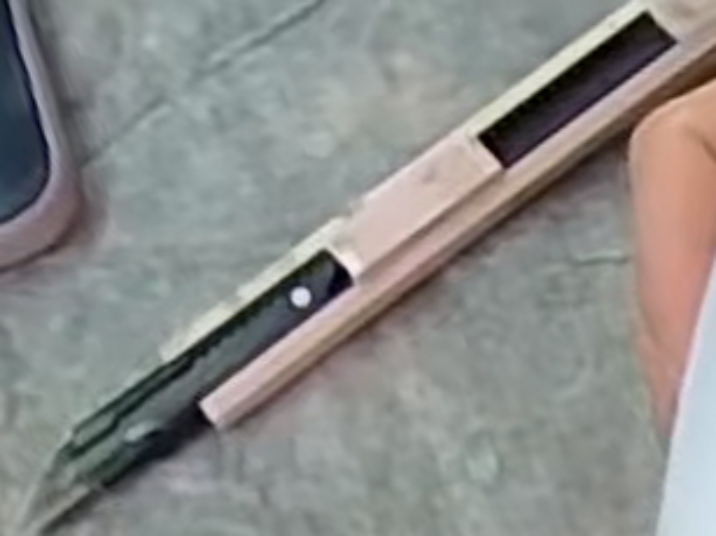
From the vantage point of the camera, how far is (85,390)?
292 mm

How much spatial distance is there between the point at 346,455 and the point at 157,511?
0.029m

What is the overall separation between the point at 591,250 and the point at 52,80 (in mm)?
95

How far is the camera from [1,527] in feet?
0.928

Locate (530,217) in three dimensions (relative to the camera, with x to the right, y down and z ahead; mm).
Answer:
(27, -8, 295)

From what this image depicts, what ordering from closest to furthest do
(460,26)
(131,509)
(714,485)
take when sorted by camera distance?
1. (714,485)
2. (131,509)
3. (460,26)

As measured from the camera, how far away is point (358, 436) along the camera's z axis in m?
0.283

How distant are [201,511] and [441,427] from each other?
0.038 meters

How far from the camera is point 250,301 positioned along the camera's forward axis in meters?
0.290

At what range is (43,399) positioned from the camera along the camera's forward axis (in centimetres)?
29.2

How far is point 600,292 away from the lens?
0.288 meters

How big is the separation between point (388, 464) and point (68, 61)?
0.093 m

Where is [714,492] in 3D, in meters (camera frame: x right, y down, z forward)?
(0.039, 0.025, 0.204)

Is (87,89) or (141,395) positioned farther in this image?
(87,89)

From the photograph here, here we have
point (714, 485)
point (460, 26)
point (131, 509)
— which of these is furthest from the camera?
point (460, 26)

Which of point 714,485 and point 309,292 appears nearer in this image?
point 714,485

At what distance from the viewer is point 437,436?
11.03 inches

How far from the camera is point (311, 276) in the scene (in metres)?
0.290

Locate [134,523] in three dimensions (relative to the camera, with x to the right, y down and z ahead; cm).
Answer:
(-3.3, 3.8, 28.1)

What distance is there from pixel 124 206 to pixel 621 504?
0.095 m

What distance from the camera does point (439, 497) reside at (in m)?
0.276

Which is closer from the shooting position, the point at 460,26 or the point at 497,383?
the point at 497,383

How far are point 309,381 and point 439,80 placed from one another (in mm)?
58
